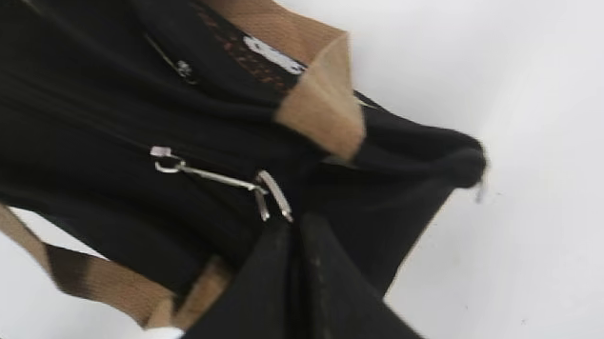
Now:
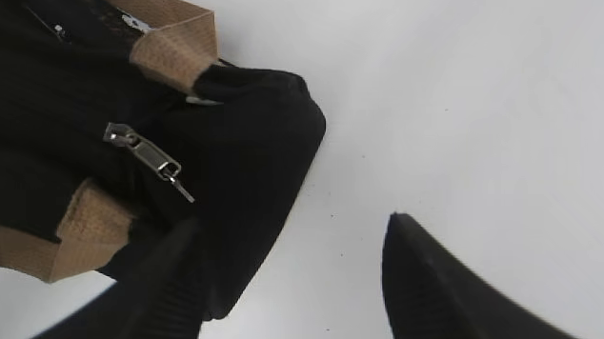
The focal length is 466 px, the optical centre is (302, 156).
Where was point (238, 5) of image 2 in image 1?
[353, 20]
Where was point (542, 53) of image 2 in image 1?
out of view
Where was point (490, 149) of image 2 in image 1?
out of view
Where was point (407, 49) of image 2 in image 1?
[552, 70]
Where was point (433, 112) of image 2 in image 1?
[583, 147]
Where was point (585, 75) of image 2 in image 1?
out of view
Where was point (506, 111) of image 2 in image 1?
out of view
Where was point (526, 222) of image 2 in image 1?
out of view
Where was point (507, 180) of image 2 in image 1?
out of view
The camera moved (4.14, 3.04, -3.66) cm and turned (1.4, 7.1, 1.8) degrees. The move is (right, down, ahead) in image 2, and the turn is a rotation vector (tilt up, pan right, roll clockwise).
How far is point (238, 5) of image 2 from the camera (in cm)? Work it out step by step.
Same point in image 1: (353, 20)
Lens distortion: small
With the camera's turn undone = (353, 20) rotated by (-1.4, -7.1, -1.8) degrees = (291, 32)
Shift in x = 291 - 238 = 53 px
Pixels from centre = 291 - 302 = -11 px
Depth = (focal length * move right - pixels from centre * move ahead) / shift = (466 * 4.14 - (-11) * (-3.66)) / 53 = (1929.24 - 40.26) / 53 = 1888.98 / 53 = 35.6 cm
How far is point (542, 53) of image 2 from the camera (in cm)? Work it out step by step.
Same point in image 1: out of view, so can't triangulate
Depth by eye ~ 37.3 cm
